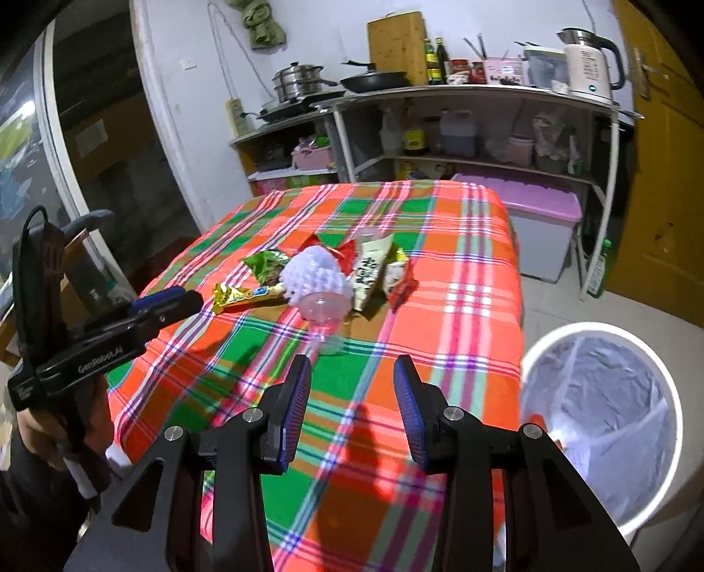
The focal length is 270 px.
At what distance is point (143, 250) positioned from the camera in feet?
7.096

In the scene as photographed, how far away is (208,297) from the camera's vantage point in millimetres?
342

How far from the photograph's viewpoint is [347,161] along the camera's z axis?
1.030 meters

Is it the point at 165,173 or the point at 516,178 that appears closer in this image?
the point at 516,178

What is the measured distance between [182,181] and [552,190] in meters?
1.791

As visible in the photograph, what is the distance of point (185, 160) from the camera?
1.119 m

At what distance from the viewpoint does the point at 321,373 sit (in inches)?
8.47

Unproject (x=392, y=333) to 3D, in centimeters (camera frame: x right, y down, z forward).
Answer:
(3.6, 3.3, 23.0)

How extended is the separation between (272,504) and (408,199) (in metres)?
0.448

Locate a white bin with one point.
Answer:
(603, 422)

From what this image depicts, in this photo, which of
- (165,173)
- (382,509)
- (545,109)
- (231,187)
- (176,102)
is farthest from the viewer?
(165,173)

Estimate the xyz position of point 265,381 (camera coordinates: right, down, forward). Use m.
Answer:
(-0.074, 0.074, 0.220)

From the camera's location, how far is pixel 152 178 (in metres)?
2.010

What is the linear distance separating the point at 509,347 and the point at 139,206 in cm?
304.2

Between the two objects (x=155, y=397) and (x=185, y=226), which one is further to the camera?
(x=185, y=226)

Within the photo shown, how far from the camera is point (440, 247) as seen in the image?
0.309 m

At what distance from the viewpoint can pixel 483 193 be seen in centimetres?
39.8

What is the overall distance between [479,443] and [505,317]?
0.183 meters

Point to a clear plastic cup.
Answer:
(323, 315)
